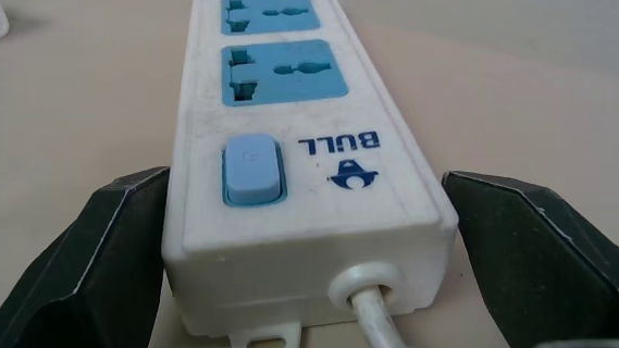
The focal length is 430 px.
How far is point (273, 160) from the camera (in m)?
0.088
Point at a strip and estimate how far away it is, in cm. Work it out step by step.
Position in the image: (297, 128)
Opposite edges: (175, 140), (432, 172)
Span in pixels = sqrt((432 - 175)^2 + (172 - 140)^2) = 259 px
Actual span ≈ 5.8 cm
Depth = focal length * actual span / span in pixels = 430 * 5.8 / 259 = 9.6 cm
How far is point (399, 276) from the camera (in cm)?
8.6
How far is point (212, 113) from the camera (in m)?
0.108
